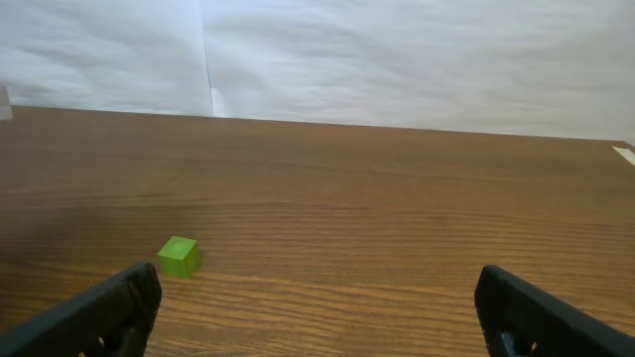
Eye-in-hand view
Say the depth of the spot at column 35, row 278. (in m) 0.299 m.
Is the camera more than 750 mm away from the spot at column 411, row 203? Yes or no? No.
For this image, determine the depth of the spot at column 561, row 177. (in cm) 50.1 cm.
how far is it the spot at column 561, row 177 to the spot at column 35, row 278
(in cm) 68.1 cm.
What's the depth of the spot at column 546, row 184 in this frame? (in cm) 47.9 cm.
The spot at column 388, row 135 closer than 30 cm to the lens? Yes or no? No.
